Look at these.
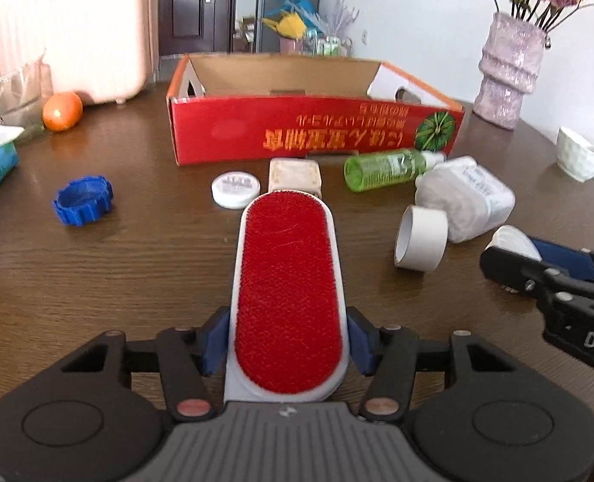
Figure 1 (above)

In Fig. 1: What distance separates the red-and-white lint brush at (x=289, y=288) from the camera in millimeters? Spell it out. one hundred forty-six millimetres
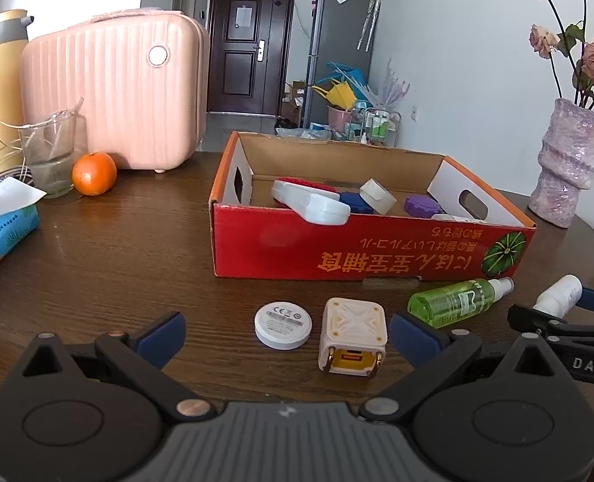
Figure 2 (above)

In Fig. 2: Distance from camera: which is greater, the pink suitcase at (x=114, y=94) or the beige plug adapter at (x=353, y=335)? the pink suitcase
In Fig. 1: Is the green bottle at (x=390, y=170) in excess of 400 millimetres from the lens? no
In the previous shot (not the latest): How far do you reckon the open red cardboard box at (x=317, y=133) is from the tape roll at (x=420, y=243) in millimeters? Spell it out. one hundred sixty-five millimetres
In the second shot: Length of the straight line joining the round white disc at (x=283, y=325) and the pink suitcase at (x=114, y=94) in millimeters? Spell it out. three hundred eighty-one millimetres
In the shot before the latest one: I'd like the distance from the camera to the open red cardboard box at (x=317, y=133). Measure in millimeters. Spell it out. three hundred eight millimetres
